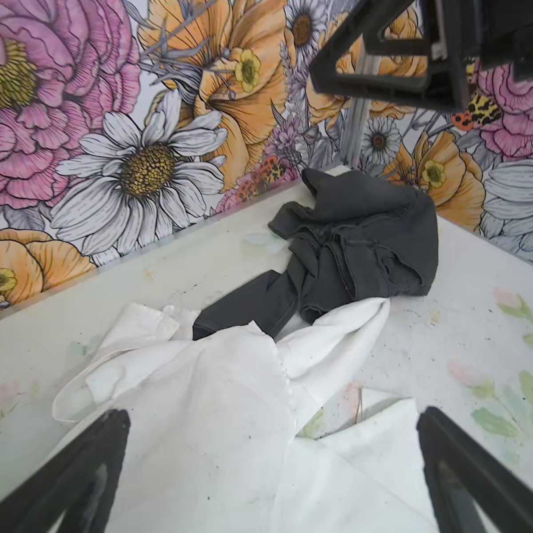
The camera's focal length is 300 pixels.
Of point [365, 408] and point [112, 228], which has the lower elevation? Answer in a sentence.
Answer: It's point [365, 408].
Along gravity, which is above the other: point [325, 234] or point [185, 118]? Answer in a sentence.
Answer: It's point [185, 118].
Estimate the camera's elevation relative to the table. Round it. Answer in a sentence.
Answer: The camera is at 39 cm.
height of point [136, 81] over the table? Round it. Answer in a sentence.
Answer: It's 26 cm up.
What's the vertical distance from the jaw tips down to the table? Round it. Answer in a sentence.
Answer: The tips are 29 cm up.
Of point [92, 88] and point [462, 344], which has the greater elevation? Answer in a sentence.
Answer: Point [92, 88] is higher.
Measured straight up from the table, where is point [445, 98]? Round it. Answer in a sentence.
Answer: Its height is 35 cm.
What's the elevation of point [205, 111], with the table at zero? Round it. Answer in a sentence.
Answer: Its height is 20 cm.
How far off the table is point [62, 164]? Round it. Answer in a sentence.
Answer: It's 17 cm up.
